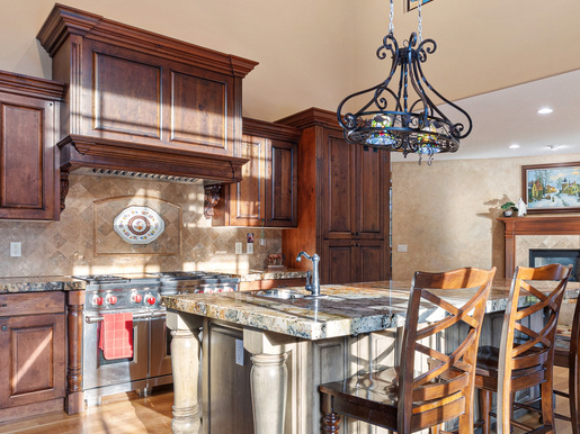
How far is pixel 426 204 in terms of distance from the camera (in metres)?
8.07

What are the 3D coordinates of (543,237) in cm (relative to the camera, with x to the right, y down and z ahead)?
(372, 30, 708)

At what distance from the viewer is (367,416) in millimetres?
1807

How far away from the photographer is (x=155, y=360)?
4.05m

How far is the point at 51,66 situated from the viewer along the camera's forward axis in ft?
14.4

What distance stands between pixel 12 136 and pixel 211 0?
2.38 metres

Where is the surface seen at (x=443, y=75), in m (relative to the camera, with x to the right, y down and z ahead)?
(1.51, -1.37, 4.92)

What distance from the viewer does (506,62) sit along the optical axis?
14.1 feet

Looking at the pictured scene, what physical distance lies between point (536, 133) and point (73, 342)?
17.0ft

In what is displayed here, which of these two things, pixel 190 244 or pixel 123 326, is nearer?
pixel 123 326

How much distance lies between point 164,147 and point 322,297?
2.12m

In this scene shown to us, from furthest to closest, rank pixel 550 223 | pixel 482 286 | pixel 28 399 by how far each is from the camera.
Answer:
1. pixel 550 223
2. pixel 28 399
3. pixel 482 286

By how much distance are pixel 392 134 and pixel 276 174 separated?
2705 millimetres

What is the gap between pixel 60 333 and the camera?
3.66 metres

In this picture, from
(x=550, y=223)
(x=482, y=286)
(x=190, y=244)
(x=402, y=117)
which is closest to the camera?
(x=482, y=286)

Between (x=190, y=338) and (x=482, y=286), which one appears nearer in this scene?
(x=482, y=286)

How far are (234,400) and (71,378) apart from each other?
183cm

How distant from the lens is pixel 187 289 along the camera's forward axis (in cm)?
419

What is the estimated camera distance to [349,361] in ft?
7.30

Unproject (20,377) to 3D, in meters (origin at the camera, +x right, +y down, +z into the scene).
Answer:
(-1.68, 1.03, 3.52)

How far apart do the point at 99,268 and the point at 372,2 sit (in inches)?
164

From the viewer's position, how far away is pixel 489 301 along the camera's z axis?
7.89 feet
